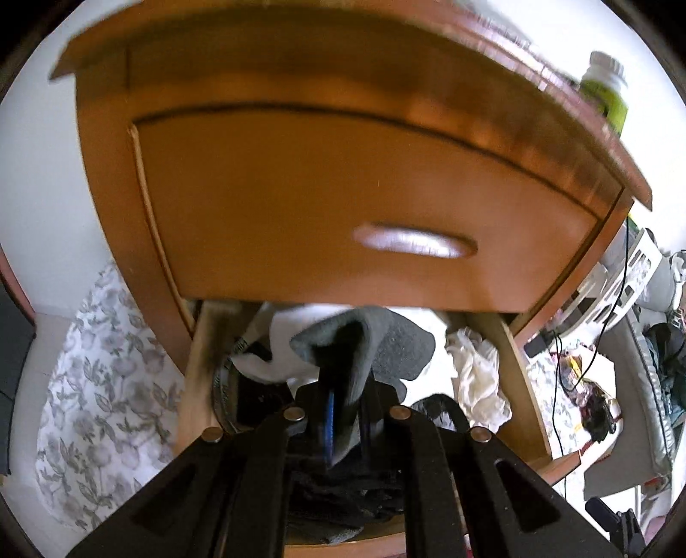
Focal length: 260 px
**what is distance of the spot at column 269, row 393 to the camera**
237 mm

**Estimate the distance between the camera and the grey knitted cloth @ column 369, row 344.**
102 mm

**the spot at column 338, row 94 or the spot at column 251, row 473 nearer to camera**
the spot at column 251, row 473

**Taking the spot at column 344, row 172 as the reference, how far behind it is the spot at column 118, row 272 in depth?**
389 mm

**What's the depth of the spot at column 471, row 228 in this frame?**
179 mm

